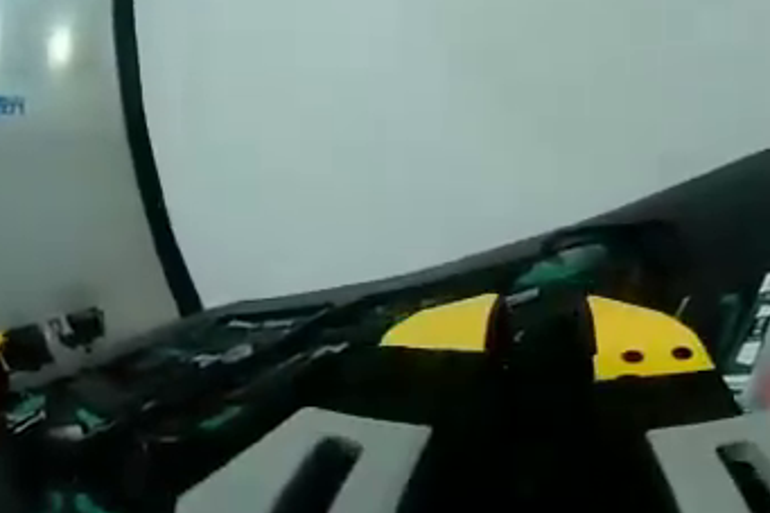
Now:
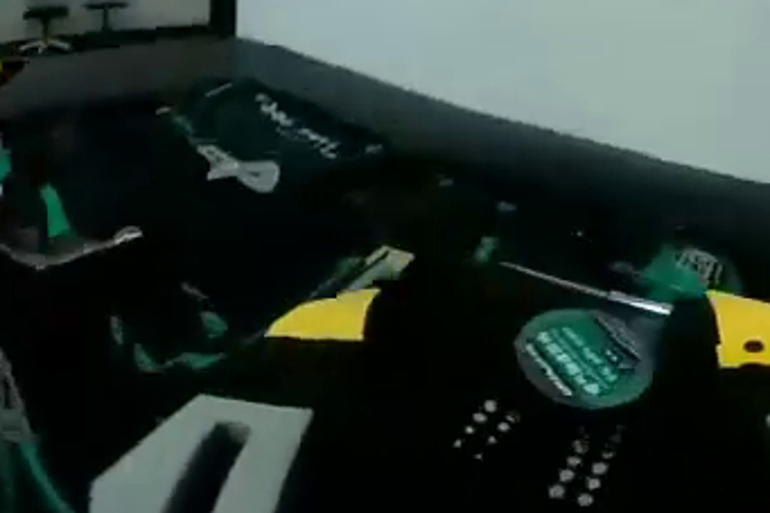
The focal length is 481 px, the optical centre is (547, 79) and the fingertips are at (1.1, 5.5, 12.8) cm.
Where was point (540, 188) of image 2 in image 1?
[453, 280]
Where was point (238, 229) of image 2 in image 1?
[228, 379]
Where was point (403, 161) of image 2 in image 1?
[344, 310]
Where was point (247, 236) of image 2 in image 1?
[235, 381]
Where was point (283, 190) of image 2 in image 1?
[257, 354]
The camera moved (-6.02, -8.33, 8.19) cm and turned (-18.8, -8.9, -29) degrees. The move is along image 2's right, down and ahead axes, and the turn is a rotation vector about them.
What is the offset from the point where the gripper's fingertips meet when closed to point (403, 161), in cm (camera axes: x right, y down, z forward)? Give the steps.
In image 1: (344, 310)
Lens distortion: too large to triangulate
Estimated depth ≈ 35.7 cm
Right of the camera ≈ -11.2 cm
Down from the camera ≈ 6.4 cm
From the fingertips = (right, down, depth) − fingertips = (-11.2, 6.4, 35.7) − (1.1, 5.5, 12.8) = (-12.3, 0.9, 22.9) cm
If I closed now, would that point be between the fingertips? no
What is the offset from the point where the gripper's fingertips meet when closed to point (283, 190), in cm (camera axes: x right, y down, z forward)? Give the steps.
In image 1: (257, 354)
Lens distortion: too large to triangulate
Estimated depth ≈ 27.2 cm
Right of the camera ≈ -17.2 cm
Down from the camera ≈ 7.3 cm
From the fingertips = (right, down, depth) − fingertips = (-17.2, 7.3, 27.2) − (1.1, 5.5, 12.8) = (-18.3, 1.8, 14.4) cm
If I closed now, would that point be between the fingertips? no
